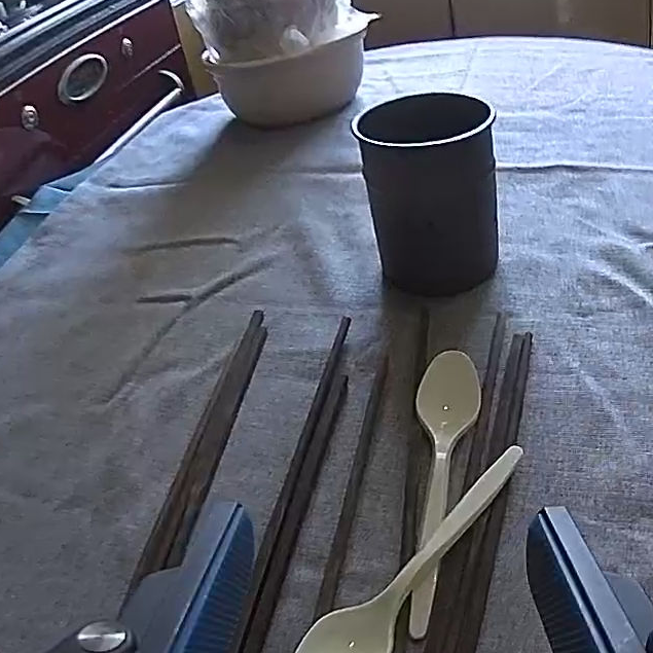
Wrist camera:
If the image were rotated by four quarter turns, would the black holder seen at 427,146 sit on the left or right? Answer: Right
Which border of the frame, right or left, lies nearest the black holder seen at 427,146? Answer: Right
